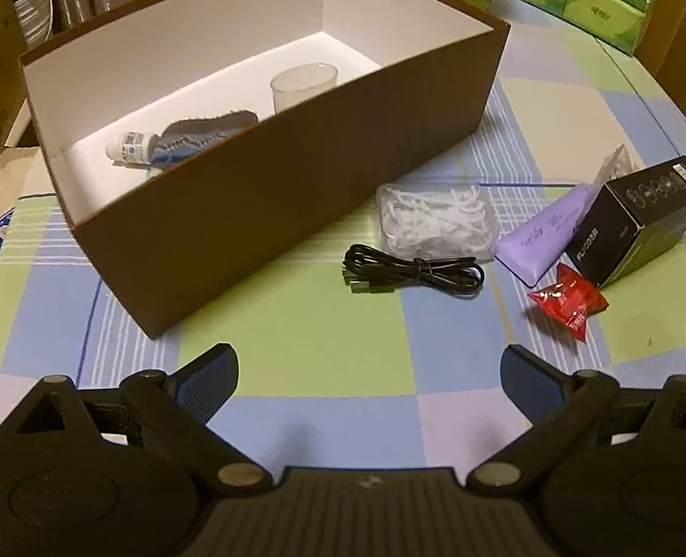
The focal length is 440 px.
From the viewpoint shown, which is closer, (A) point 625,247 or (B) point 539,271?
(A) point 625,247

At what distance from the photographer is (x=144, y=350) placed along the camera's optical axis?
0.844ft

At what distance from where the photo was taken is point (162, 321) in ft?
0.838

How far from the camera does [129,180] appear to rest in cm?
33.2

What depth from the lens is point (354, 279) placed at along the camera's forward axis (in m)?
0.282

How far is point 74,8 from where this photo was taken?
1.069 meters

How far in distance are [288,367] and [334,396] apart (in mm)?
32

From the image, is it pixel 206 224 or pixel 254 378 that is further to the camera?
pixel 254 378

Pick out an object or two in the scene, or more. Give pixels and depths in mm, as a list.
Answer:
- counter [287, 333]: 270 mm
- brown box [287, 187]: 250 mm
- cup [303, 87]: 291 mm

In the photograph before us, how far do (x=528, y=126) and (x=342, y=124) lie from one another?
9.58 inches

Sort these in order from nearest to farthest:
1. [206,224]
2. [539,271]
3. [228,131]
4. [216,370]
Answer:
[216,370], [206,224], [539,271], [228,131]

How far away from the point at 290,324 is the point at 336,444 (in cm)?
8.1

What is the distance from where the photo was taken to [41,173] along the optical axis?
13.25 inches

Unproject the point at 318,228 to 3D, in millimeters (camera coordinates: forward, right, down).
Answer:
(310, -18, -35)

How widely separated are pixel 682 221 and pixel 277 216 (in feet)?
1.007

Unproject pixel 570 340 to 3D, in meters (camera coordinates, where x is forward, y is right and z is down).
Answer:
(0.268, 0.154, 0.045)

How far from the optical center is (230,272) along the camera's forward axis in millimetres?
271

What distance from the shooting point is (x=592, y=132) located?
392 millimetres
